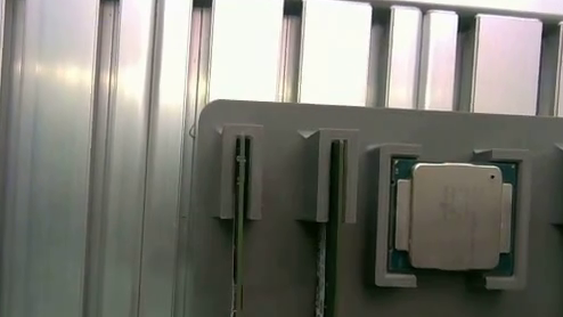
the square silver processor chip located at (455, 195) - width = 1.5 inches
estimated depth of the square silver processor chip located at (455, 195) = 7.1 inches
